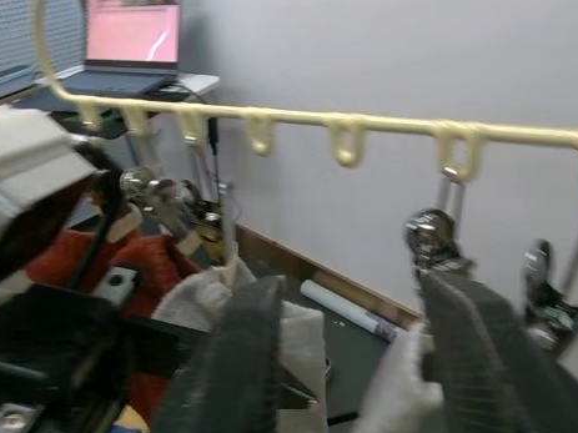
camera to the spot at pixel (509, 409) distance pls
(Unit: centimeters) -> Approx. 6.2 centimeters
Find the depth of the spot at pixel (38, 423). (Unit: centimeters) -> Approx. 13.7 centimeters
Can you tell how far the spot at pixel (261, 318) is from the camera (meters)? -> Approx. 0.081 meters
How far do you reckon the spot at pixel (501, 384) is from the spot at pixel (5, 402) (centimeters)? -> Approx. 13.7 centimeters
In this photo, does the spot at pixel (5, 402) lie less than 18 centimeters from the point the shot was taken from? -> Yep
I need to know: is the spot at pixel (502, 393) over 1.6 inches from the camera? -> Yep
